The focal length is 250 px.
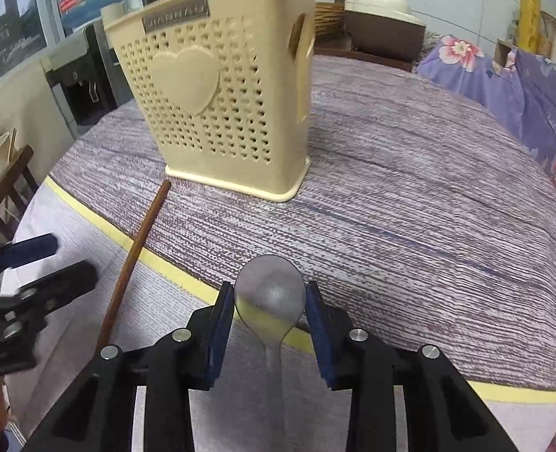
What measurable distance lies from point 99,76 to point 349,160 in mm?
890

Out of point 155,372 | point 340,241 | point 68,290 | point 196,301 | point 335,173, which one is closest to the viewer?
point 155,372

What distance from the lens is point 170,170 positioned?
0.221m

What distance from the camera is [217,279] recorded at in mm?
153

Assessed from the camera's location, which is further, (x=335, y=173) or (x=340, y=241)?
(x=335, y=173)

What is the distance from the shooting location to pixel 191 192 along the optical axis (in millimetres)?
205

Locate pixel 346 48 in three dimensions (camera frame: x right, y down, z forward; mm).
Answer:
(202, -508, 559)

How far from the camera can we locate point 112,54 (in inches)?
21.54

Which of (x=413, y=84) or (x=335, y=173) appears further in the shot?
(x=413, y=84)

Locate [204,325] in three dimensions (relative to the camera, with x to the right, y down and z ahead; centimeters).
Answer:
(-2.7, 3.6, 8.3)

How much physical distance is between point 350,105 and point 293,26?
0.726ft

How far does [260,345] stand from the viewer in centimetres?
12.6

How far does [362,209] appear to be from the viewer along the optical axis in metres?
0.182

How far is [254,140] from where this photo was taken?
0.157 meters

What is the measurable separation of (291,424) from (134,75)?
24.4 centimetres

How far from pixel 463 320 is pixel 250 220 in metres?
0.168

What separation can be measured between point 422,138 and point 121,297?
1.092ft

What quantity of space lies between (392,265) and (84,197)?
1.009ft

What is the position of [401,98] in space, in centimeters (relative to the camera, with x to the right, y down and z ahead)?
(19.1, -19.6, 31.2)

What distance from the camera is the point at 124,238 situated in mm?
178

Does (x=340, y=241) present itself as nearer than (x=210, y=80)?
No

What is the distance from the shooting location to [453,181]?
196 mm

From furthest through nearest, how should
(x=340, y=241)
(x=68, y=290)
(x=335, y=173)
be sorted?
(x=335, y=173), (x=340, y=241), (x=68, y=290)
